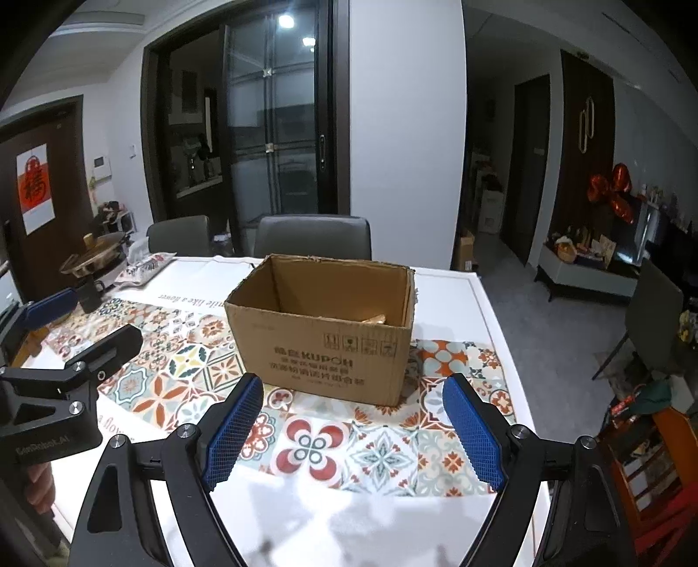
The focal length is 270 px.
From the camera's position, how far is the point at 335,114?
116.7 cm

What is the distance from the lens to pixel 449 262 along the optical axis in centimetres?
150.9

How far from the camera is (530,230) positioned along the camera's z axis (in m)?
2.320

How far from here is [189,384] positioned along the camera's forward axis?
381mm

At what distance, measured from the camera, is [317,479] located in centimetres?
27.0

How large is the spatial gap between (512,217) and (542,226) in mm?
801

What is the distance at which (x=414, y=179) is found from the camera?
1288 millimetres

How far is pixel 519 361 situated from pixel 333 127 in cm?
172.9

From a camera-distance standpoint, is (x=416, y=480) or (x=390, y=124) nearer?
(x=416, y=480)

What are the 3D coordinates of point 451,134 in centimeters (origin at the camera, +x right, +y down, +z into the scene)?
(50.0, -84.8, 111.4)

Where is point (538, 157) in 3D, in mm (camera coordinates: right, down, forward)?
(1899, -1467, 1983)

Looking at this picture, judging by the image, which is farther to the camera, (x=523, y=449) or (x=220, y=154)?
(x=220, y=154)

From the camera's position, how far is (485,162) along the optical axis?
10.302 feet

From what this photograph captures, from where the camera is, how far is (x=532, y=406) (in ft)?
3.592

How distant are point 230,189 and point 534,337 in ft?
7.533

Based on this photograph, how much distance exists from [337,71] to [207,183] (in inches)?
73.82

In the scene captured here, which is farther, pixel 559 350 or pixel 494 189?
pixel 494 189

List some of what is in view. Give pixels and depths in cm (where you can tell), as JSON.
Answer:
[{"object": "golden snack wrapper", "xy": [376, 318]}, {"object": "open cardboard box", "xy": [322, 344], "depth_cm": 31.0}]
